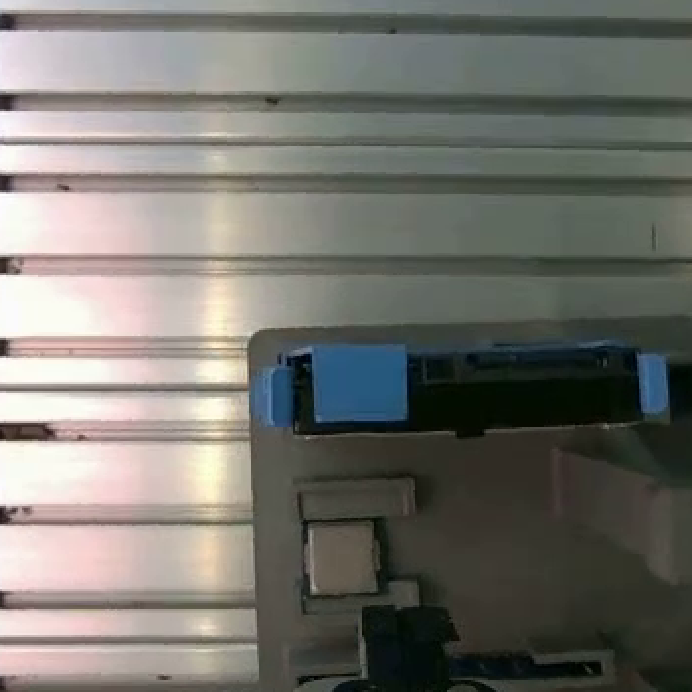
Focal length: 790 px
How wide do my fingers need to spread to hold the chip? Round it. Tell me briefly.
3 centimeters

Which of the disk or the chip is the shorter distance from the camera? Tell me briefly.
Closer: the disk

